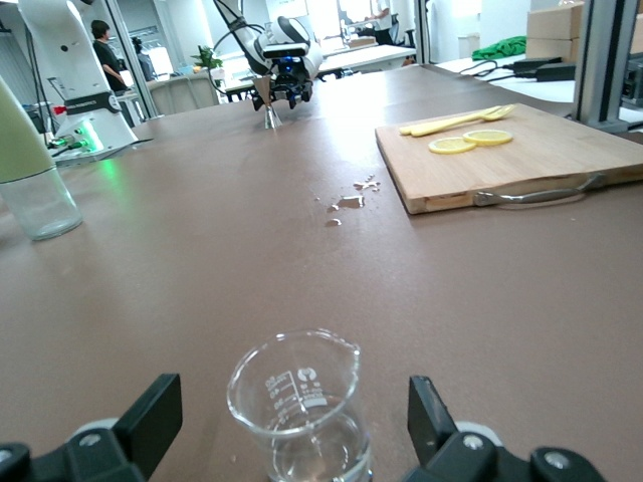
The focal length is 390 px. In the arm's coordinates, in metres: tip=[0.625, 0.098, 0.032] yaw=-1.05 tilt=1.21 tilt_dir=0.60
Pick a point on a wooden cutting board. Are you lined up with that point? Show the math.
Wooden cutting board: pixel (555, 153)
Spot straight below the gripper: (313, 430)
Error right in the picture ≈ 0.256 m
Error up in the picture ≈ 0.286 m
Picture right, in the arm's axes = (cos(yaw), sin(yaw)) = (cos(-1.05), sin(-1.05)) = (0.498, -0.867)
Picture up, in the arm's axes = (-sin(yaw), cos(yaw)) = (0.867, 0.498)
Move = error right × picture right + error up × picture up = 0.256 × (0.498, -0.867) + 0.286 × (0.867, 0.498) = (0.375, -0.080) m
New position = tip + move = (0.625, 0.098) + (0.375, -0.080) = (1.000, 0.018) m
Distance to move = √(0.375² + (-0.080)²) = 0.383 m
Lined up (within 0.02 m)? 0.383 ≥ 0.02, so no
